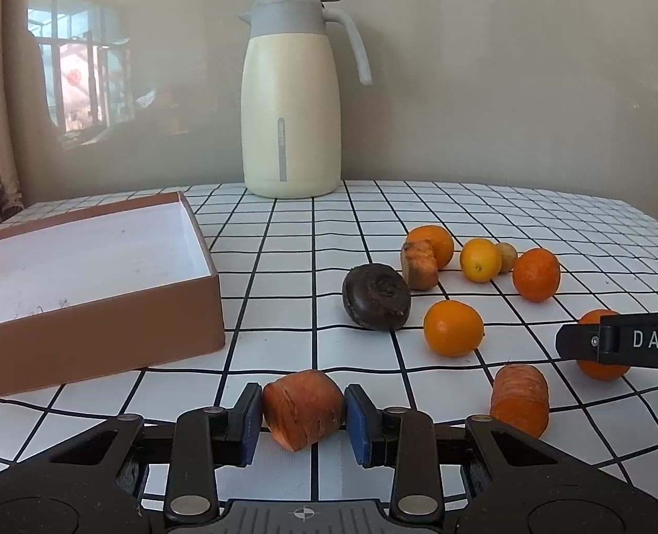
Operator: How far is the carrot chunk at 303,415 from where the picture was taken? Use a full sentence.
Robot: The carrot chunk at 303,415 is at a depth of 13 centimeters.
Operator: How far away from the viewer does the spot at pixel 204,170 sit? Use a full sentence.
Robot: Measured from the camera, the spot at pixel 204,170 is 61 centimeters away.
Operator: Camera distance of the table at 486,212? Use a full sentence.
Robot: The camera sees the table at 486,212 at a depth of 46 centimeters.
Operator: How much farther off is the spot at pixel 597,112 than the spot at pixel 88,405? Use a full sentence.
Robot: Along the viewing axis, the spot at pixel 597,112 lies beyond the spot at pixel 88,405 by 40 centimeters.
